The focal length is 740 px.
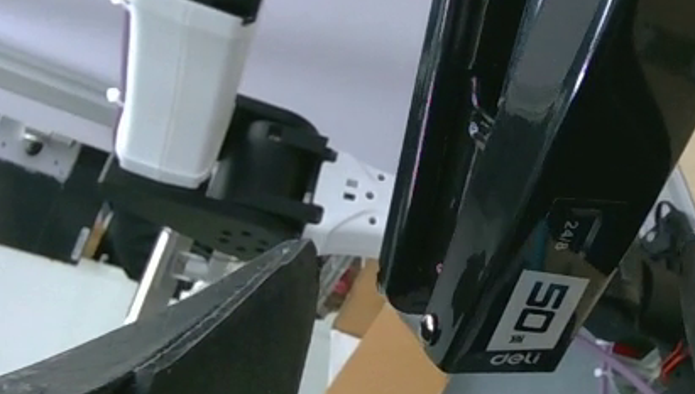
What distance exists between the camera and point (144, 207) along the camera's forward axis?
482 millimetres

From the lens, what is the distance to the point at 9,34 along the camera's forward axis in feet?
2.664

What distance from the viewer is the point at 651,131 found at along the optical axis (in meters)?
0.100

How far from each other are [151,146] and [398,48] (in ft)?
1.277

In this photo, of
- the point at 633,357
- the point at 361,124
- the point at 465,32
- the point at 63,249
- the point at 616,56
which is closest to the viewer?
the point at 616,56

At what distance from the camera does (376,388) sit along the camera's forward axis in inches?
38.76

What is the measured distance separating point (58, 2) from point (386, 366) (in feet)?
1.836

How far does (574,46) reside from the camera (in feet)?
0.313

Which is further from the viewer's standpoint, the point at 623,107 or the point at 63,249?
the point at 63,249

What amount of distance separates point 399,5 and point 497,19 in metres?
0.630

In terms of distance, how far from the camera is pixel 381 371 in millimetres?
977

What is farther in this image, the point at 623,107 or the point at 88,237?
the point at 88,237

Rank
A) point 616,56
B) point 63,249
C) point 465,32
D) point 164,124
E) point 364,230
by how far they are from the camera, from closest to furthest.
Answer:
point 616,56, point 465,32, point 164,124, point 364,230, point 63,249

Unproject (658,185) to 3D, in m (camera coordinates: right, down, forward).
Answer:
(0.047, -0.002, 0.105)

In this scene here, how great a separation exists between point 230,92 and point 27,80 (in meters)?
0.502

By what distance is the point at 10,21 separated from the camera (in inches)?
31.37

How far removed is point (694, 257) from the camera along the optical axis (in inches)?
4.93

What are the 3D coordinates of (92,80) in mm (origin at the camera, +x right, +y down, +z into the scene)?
(-263, -125, 843)

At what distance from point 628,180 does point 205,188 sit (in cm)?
40.2

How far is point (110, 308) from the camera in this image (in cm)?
302.8

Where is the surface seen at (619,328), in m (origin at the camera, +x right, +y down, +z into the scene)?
(0.215, 0.106, 0.559)

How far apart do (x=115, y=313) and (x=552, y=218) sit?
307.5 cm

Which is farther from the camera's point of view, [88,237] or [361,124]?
[88,237]
